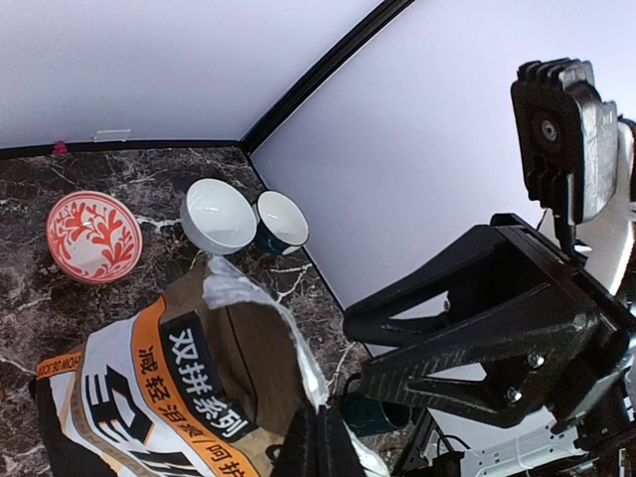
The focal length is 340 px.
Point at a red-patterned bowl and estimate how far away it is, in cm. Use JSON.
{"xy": [93, 234], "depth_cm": 35.8}
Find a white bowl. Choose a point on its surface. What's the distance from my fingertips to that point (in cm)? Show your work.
Where the fingertips would meet: at (317, 420), depth ≈ 9.2 cm
White bowl: at (217, 216), depth ≈ 50.8 cm
Forward = object depth - fingertip depth = 50.8 - 9.2 = 41.6 cm
Right of the fingertips ≈ -14.3 cm
Down from the fingertips ≈ -9.0 cm
Distance = √(forward² + right² + down²) = √(41.6² + (-14.3)² + (-9.0)²) = 44.9 cm
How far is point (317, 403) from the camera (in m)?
0.09
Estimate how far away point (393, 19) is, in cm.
56.6
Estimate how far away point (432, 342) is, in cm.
10.4
